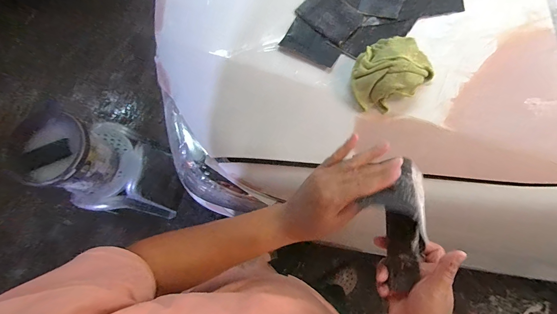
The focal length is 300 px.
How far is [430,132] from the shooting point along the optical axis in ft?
1.569

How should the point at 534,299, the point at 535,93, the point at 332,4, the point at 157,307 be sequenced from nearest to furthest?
the point at 157,307 < the point at 535,93 < the point at 332,4 < the point at 534,299

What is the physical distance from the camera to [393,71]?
0.456 metres

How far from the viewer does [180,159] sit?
740 mm

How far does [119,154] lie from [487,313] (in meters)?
1.872

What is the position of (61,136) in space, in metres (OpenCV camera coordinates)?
(-0.690, -0.065, 0.948)

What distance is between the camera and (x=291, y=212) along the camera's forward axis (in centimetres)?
40.3

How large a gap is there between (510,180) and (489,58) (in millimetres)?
198

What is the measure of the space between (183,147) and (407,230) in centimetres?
53.4

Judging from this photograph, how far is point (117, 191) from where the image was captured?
1.103m

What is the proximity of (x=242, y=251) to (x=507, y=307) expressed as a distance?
5.845 feet

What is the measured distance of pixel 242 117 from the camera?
1.963 feet

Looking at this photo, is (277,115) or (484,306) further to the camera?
(484,306)

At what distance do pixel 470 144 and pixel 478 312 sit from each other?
1.522 m

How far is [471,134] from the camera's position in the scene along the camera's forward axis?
1.533 ft

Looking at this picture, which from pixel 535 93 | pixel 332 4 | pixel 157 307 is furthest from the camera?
pixel 332 4

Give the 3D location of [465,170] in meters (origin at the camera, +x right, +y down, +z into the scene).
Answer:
(0.288, 0.021, 0.460)

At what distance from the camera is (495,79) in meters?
0.469

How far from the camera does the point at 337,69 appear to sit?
534 mm

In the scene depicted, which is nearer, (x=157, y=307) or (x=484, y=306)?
(x=157, y=307)

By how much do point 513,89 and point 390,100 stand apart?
0.594 ft

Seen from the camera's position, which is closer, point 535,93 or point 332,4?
point 535,93

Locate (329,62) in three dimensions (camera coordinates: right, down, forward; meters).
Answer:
(0.092, -0.171, 0.538)
